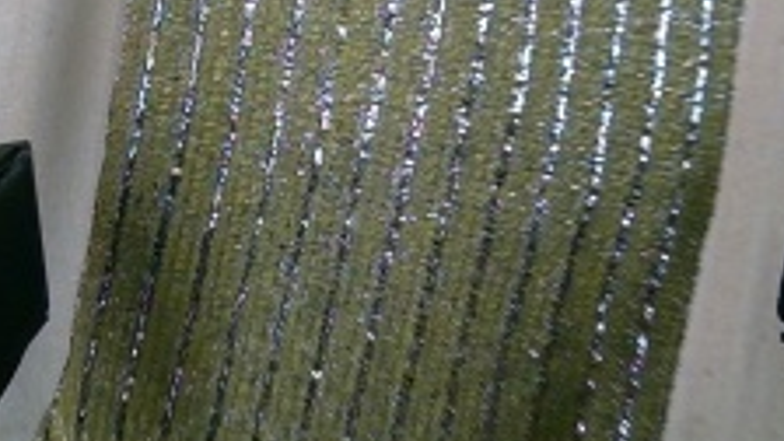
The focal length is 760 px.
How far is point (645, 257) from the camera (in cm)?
12.2
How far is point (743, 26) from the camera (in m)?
0.123
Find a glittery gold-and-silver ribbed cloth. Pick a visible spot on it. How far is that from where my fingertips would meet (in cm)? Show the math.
Where the fingertips would meet: at (408, 180), depth ≈ 11.4 cm
Glittery gold-and-silver ribbed cloth: at (421, 96), depth ≈ 12.1 cm
Forward = object depth − fingertip depth = 12.1 − 11.4 = 0.7 cm
Right of the fingertips ≈ 0.3 cm
Down from the fingertips ≈ -1.3 cm
Total distance = √(forward² + right² + down²) = √(0.7² + 0.3² + (-1.3)²) = 1.5 cm
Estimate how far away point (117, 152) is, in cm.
12.1
